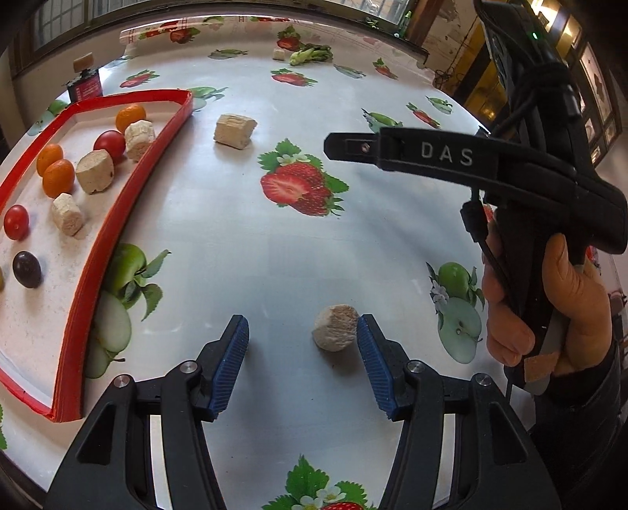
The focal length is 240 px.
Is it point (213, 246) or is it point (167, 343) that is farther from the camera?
point (213, 246)

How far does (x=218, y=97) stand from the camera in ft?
0.796

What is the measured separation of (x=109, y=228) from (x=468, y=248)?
30.7 centimetres

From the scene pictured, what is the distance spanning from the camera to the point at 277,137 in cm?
21.8

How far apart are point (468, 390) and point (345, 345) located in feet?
0.238

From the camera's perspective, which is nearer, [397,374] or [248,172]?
[397,374]

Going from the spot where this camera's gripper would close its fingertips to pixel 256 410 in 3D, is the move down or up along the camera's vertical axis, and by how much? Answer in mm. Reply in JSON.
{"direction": "down", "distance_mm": 47}

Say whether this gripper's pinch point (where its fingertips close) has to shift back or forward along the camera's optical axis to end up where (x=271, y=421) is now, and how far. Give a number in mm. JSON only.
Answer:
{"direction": "back", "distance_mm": 23}

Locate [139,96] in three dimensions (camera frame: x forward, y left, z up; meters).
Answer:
(0.183, 0.186, 0.184)

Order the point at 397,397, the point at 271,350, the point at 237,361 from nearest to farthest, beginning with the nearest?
the point at 397,397 < the point at 237,361 < the point at 271,350

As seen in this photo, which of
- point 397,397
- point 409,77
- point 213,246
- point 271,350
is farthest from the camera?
point 409,77

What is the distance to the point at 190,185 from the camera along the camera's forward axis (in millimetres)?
168

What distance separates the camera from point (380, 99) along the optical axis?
1.161 feet

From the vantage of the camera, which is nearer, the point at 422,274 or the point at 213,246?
the point at 213,246

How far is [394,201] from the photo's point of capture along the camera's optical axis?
0.694 ft

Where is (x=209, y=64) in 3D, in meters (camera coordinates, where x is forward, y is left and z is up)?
(0.306, 0.166, 0.345)

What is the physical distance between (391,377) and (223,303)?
0.099 metres

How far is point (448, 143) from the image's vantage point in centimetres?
6.4

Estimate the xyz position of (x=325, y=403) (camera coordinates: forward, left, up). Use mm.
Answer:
(118, -13, -82)

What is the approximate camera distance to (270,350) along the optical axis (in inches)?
4.99

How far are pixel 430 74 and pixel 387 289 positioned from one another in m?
0.789

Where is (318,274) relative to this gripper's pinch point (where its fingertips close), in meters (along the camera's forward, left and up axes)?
(0.026, -0.011, 0.024)

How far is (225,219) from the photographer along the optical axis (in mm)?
161

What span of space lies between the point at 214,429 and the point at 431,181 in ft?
1.027

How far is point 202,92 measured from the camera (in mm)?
245

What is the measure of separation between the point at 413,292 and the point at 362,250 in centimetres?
5.1

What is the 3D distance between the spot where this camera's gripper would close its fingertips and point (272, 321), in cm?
1.7
